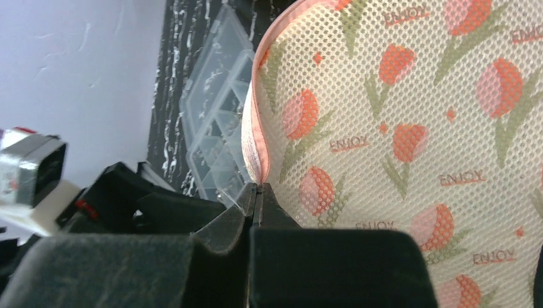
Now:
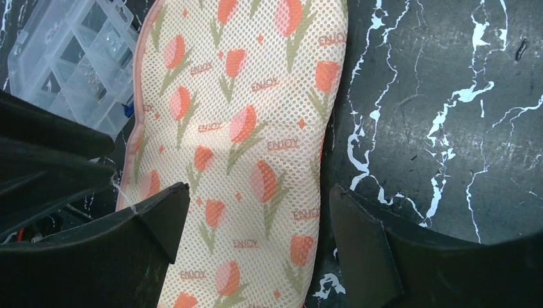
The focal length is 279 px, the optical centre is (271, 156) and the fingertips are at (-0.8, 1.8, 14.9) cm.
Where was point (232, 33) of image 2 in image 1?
[403, 100]
